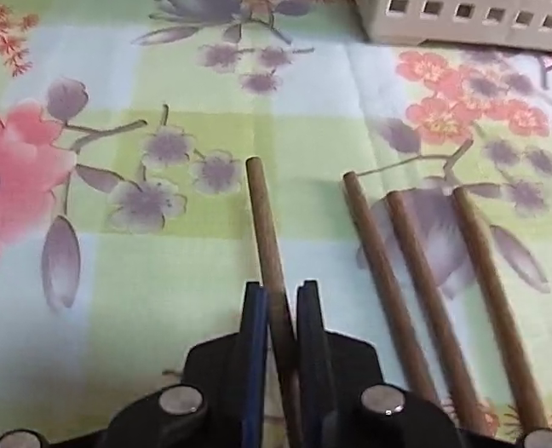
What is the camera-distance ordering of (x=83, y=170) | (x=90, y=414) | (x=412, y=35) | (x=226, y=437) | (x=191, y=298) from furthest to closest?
(x=412, y=35), (x=83, y=170), (x=191, y=298), (x=90, y=414), (x=226, y=437)

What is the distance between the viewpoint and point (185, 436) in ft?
0.237

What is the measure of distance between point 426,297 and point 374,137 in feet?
0.227

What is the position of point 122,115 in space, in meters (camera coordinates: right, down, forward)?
(-0.059, -0.041, 0.192)

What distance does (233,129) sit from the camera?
0.633 feet

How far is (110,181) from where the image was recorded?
0.174 m

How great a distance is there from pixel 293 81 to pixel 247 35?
0.120 feet

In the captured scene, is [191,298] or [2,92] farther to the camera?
[2,92]

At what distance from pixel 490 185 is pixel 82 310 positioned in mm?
150

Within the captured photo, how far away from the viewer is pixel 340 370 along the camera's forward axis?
0.086m

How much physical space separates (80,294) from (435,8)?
0.620ft

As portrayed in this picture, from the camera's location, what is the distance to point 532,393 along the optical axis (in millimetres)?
140

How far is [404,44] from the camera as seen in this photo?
23.3cm

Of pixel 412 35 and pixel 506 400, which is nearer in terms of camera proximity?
pixel 506 400

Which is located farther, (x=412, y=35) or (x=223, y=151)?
(x=412, y=35)

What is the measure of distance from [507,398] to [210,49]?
0.180m

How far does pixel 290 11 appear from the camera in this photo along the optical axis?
24.2 centimetres

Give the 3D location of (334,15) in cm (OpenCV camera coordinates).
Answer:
(2.9, -10.2, 24.4)

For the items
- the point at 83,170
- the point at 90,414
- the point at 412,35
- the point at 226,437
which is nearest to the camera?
the point at 226,437

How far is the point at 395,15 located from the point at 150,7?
0.117m

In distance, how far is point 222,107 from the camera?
199mm

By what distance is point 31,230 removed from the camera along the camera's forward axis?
0.160 metres

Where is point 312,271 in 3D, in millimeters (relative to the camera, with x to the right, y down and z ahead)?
(11, 15, 162)
